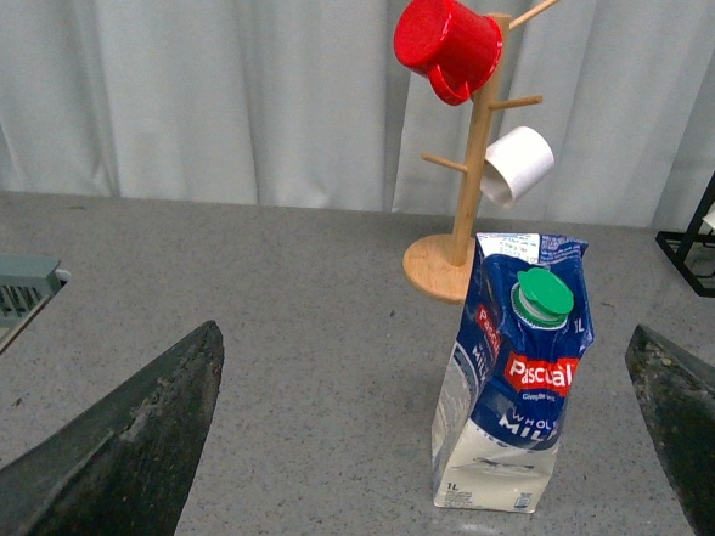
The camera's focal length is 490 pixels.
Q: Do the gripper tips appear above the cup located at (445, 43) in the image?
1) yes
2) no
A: 2
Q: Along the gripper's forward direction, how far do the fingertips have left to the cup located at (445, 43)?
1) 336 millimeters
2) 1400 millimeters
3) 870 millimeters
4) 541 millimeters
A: 1
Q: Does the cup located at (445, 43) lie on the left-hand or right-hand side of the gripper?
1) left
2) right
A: 2
